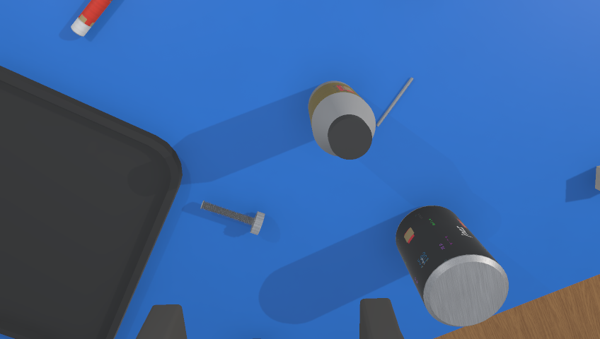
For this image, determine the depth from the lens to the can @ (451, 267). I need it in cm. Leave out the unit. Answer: 33.9
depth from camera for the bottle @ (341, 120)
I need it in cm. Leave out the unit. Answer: 27.7
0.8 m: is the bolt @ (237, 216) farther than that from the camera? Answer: no
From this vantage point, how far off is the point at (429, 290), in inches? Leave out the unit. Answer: 13.6
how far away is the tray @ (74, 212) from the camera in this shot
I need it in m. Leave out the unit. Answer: 0.433
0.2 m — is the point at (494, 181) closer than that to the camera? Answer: no
